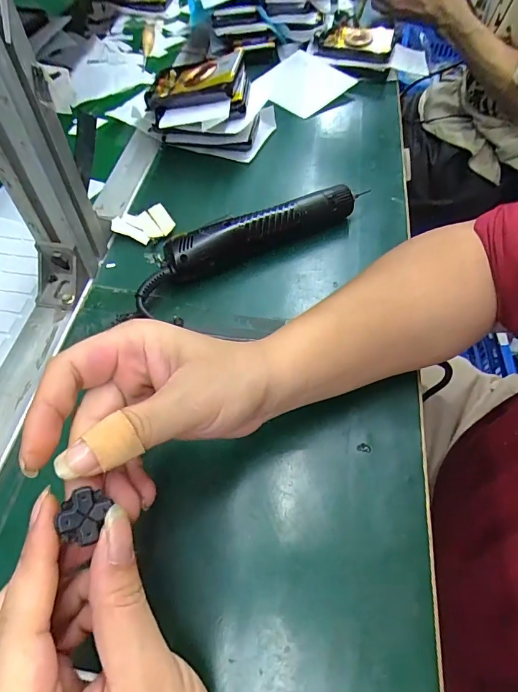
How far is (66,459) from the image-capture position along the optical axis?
0.18m

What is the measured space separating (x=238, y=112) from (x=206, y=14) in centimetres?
25.1

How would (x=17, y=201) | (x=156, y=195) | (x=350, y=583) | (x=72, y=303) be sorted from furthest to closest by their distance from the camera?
(x=156, y=195) → (x=72, y=303) → (x=17, y=201) → (x=350, y=583)

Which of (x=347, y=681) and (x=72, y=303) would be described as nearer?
(x=347, y=681)

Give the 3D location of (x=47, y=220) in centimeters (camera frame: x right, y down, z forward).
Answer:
(-17.2, -10.2, 33.2)

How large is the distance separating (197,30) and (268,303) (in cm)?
52.4

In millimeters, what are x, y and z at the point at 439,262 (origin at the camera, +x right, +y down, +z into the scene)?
(133, -61, 301)

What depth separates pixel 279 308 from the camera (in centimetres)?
37.0

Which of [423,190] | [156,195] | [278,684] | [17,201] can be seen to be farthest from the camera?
[423,190]

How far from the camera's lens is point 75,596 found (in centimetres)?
19.2

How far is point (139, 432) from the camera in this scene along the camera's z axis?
0.19 m

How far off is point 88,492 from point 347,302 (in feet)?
0.65

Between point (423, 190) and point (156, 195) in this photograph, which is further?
point (423, 190)

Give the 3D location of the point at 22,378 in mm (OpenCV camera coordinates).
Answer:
(-189, 26, 327)

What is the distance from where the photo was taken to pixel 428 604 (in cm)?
25.2

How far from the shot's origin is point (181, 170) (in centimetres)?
48.3

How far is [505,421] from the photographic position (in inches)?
11.80

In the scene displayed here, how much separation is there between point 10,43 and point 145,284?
173mm

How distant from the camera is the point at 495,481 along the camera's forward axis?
29.7 cm

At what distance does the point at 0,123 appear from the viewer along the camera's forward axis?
264 mm

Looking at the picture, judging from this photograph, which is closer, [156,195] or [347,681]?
[347,681]

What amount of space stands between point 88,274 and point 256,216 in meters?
0.17

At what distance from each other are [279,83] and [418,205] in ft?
1.19
